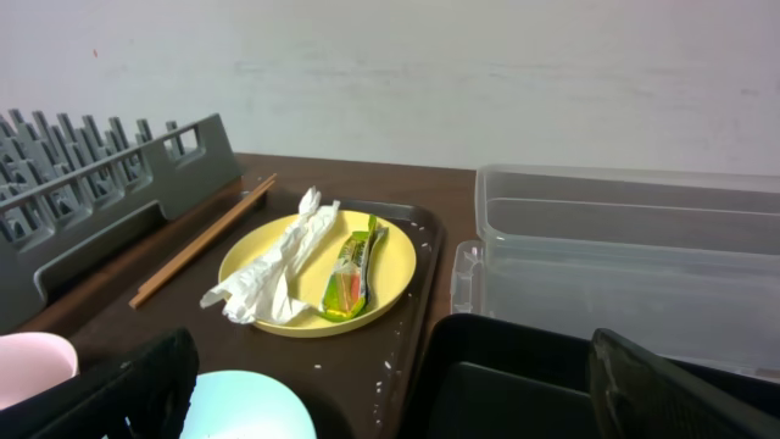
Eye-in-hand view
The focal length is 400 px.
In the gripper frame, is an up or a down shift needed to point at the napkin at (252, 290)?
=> Down.
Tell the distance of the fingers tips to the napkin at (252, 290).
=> ~24.8 cm.
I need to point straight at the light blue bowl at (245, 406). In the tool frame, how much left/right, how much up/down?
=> Left by 8.5 cm, down by 13.0 cm.
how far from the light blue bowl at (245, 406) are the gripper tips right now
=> ~18.2 cm.
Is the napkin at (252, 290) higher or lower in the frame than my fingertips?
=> Higher.
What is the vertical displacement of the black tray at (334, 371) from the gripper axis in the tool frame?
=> Down by 15.4 cm.
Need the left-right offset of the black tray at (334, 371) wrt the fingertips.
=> Left by 3.9 cm.
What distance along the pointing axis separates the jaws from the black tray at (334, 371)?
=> ~14.7 cm.
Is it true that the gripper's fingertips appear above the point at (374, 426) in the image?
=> Yes.
